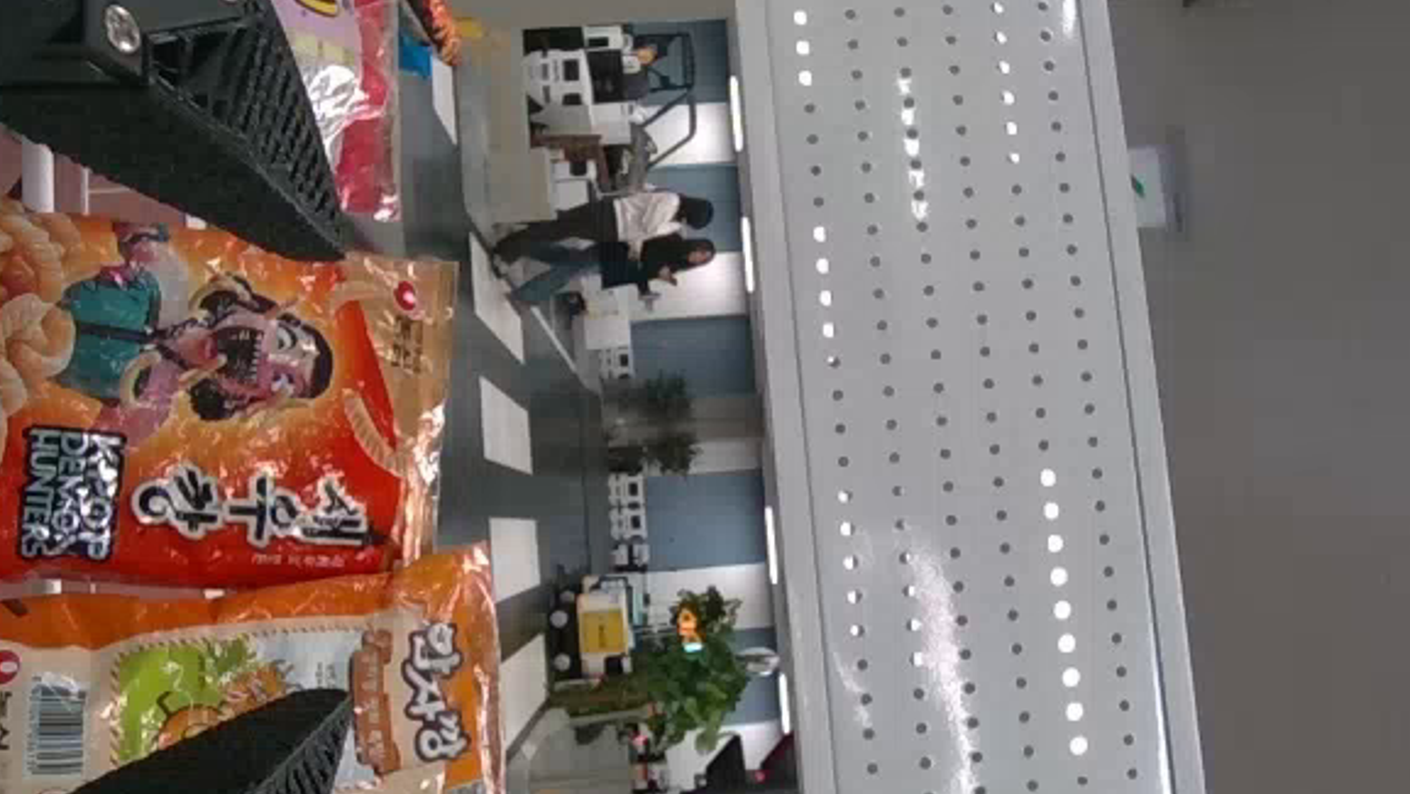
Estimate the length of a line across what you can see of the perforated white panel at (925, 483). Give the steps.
Actual size: about 19.6 cm
Edges: (769, 499), (1167, 459)
Size in the image = sqrt((1167 - 769)^2 + (499 - 459)^2) = 400 px
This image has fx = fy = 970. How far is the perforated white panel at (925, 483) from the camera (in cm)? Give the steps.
Distance from the camera = focal length * actual size / size in the image = 970 * 19.6 / 400 = 47.5 cm
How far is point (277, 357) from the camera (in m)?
0.408
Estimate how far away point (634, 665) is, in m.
7.704
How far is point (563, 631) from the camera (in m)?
7.366
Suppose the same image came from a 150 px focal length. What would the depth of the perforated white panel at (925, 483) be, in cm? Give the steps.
Distance from the camera = focal length * actual size / size in the image = 150 * 19.6 / 400 = 7.3 cm
